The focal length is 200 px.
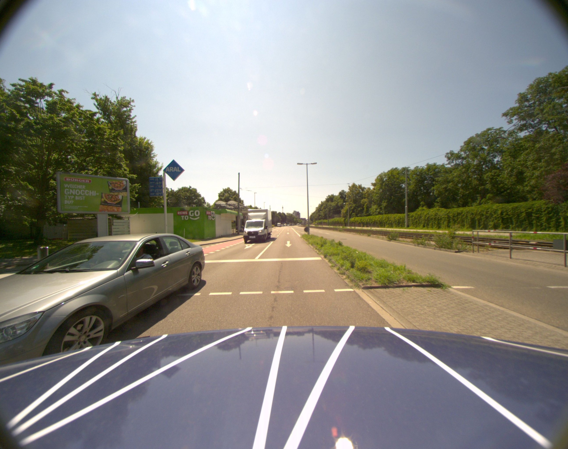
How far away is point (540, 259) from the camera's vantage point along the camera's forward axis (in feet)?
24.9

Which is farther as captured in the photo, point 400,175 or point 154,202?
point 400,175

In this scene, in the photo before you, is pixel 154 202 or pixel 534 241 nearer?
pixel 534 241

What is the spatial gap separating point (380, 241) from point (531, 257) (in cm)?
894

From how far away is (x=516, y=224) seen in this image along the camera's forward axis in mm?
18875

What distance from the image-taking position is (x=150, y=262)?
13.3ft

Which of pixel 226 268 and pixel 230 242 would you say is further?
pixel 230 242

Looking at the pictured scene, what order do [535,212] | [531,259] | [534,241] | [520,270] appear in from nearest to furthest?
[520,270]
[531,259]
[534,241]
[535,212]

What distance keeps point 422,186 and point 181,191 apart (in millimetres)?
65070

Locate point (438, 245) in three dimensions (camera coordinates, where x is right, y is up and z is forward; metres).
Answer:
(8.17, -0.99, 10.60)

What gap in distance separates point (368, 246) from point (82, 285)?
13.3 meters

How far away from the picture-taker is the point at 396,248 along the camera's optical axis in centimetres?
1223

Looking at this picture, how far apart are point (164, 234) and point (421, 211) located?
37231mm

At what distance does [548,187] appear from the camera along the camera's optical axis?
55.3 feet

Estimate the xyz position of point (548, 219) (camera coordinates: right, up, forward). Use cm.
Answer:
(2196, 61, 1662)

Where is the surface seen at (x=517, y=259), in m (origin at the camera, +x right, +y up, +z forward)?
(9.06, -1.28, 7.77)

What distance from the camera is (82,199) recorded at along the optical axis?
14371mm

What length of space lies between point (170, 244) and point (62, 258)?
164 cm

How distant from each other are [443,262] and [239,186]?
105ft

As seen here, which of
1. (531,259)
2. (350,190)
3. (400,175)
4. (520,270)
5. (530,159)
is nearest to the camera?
(520,270)

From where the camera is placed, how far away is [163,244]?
167 inches

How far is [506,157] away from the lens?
27447mm

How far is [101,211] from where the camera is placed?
15075 mm
